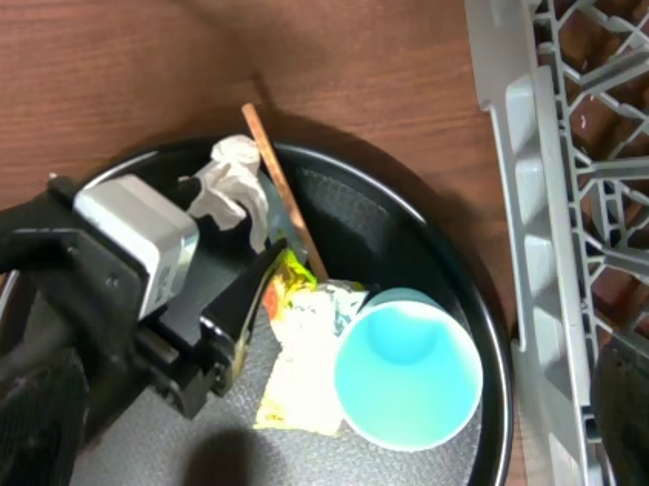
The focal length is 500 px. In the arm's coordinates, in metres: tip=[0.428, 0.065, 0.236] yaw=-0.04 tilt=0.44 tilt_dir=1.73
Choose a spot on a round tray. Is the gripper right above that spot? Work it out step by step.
Round tray: at (385, 248)
Where the gripper would land: (374, 260)
Offset right in the picture ≈ 0.007 m
Offset up in the picture ≈ 0.008 m
Picture right, in the arm's axes = (cos(yaw), sin(yaw)) = (cos(-0.04), sin(-0.04)) = (0.999, -0.040)
Picture up, in the arm's axes = (-sin(yaw), cos(yaw)) = (0.040, 0.999)
Move = offset right × picture right + offset up × picture up = 0.007 × (0.999, -0.040) + 0.008 × (0.040, 0.999) = (0.007, 0.008) m
Goal = tip + move = (0.428, 0.065) + (0.007, 0.008) = (0.435, 0.073) m
Length of the move = √(0.007² + 0.008²) = 0.011 m
Lined up (within 0.02 m)? 0.011 < 0.02, so yes
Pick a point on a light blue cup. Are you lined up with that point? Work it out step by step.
Light blue cup: at (409, 369)
Where the gripper would land: (374, 260)
Offset right in the picture ≈ 0.024 m
Offset up in the picture ≈ -0.067 m
Picture right, in the arm's axes = (cos(yaw), sin(yaw)) = (cos(-0.04), sin(-0.04)) = (0.999, -0.040)
Picture up, in the arm's axes = (-sin(yaw), cos(yaw)) = (0.040, 0.999)
Move = offset right × picture right + offset up × picture up = 0.024 × (0.999, -0.040) + (-0.067) × (0.040, 0.999) = (0.021, -0.068) m
Goal = tip + move = (0.428, 0.065) + (0.021, -0.068) = (0.449, -0.003) m
Length of the move = √(0.021² + (-0.068)²) = 0.071 m
Lined up (within 0.02 m)? 0.071 ≥ 0.02, so no
